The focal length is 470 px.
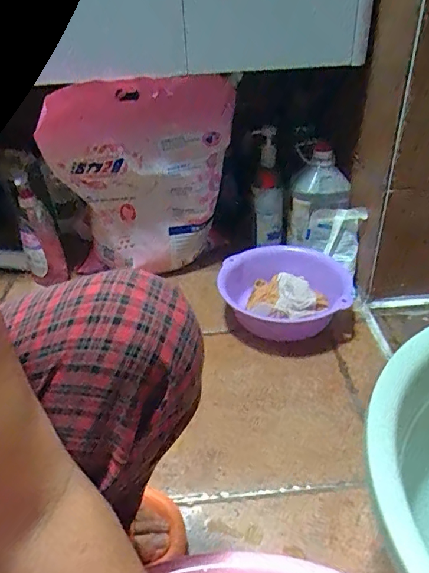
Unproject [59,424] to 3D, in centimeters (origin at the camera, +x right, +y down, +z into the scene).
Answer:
(-9.9, 8.8, 29.7)

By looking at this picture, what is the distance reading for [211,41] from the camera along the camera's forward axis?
40.50 inches

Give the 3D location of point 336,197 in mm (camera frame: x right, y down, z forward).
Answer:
(238, -174, 912)

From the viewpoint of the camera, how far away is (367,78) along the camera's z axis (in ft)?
2.796

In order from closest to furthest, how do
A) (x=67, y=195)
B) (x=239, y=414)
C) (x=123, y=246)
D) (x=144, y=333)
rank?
(x=144, y=333)
(x=239, y=414)
(x=123, y=246)
(x=67, y=195)

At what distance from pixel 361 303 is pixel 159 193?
0.461 meters

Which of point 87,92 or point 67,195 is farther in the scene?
point 67,195

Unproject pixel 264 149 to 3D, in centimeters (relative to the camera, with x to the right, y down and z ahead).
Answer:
(11.2, -30.6, 104.3)

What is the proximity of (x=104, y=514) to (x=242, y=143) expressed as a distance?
3.067ft

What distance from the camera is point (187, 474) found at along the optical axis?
64.1cm

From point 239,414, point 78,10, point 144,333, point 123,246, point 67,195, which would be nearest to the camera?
point 144,333

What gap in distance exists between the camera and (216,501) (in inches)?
24.09

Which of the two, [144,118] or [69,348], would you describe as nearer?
[69,348]

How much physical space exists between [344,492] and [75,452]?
43.3 cm

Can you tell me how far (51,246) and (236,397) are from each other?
50.9 centimetres

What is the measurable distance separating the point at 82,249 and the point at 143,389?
0.954m

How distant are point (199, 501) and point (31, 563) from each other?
1.257ft

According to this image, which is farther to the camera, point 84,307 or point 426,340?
point 426,340

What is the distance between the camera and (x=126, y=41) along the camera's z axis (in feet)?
2.587

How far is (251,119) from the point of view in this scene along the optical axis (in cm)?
103.3

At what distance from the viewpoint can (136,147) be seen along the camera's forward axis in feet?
2.763

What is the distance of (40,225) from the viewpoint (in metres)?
0.960

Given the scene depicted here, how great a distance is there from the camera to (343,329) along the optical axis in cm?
89.5
